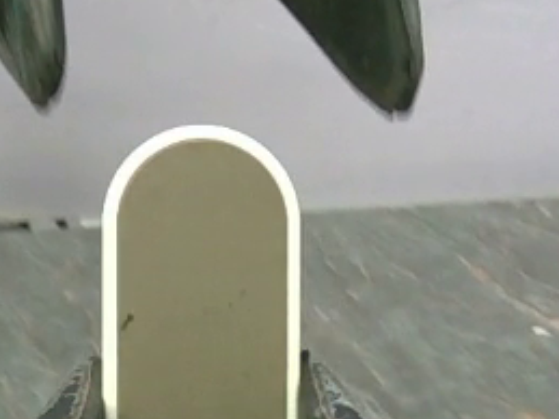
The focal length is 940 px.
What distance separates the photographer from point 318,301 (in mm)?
639

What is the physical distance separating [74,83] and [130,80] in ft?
0.15

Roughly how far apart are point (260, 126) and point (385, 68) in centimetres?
60.8

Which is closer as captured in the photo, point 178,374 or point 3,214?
point 178,374

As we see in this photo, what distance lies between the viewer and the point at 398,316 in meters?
0.63

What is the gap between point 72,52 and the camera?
0.74 meters

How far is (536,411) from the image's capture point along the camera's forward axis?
55.1cm

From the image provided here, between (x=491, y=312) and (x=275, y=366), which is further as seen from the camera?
(x=491, y=312)

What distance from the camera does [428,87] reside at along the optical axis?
825 mm

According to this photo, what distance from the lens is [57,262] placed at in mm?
663

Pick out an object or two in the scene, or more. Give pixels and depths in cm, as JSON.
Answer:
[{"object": "small white stapler", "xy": [201, 299], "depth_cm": 12.4}]

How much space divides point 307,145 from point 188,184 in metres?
0.70

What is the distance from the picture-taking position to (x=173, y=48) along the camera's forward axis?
75.3 cm

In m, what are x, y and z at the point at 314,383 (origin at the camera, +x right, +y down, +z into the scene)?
(0.005, 0.025, 0.131)

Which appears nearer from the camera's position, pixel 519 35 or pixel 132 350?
pixel 132 350

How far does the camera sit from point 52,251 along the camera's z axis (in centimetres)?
67.4

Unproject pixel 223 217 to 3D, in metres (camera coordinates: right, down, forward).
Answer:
(-0.008, 0.001, 0.126)

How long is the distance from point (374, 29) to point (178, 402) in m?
0.11
